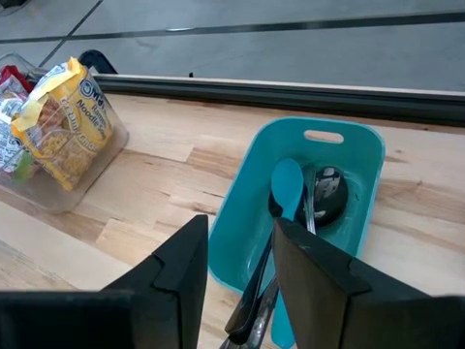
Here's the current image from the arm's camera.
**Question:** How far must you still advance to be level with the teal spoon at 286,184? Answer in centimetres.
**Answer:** Roughly 17.1 cm.

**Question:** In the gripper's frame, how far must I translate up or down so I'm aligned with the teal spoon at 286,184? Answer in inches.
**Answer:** 2.1 in down.

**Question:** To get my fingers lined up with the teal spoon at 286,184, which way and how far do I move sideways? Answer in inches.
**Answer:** 2.2 in right.

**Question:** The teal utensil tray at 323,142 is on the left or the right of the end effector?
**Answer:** Right.

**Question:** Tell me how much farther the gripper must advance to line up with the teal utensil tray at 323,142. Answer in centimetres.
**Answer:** Roughly 17.7 cm.

